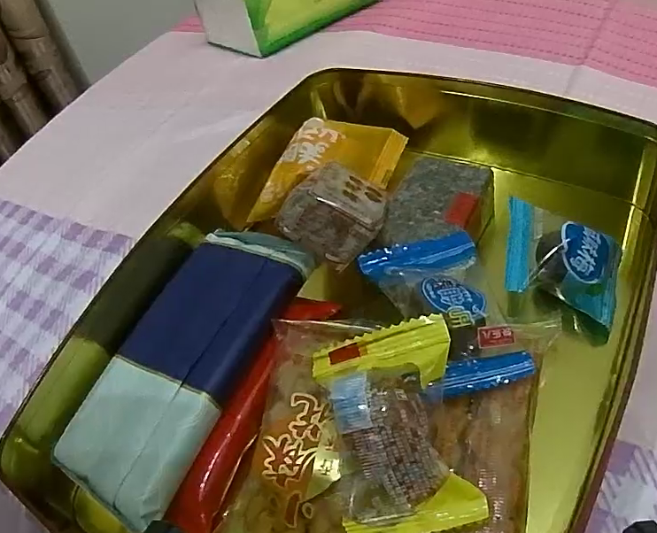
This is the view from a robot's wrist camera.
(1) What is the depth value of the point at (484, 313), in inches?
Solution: 6.6 inches from the camera.
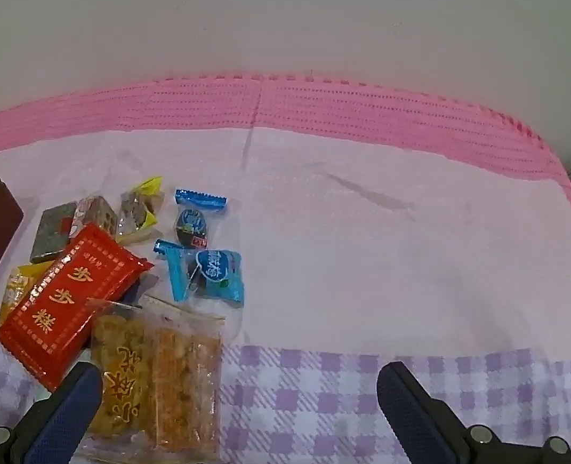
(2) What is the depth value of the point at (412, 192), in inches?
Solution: 11.9 inches from the camera.
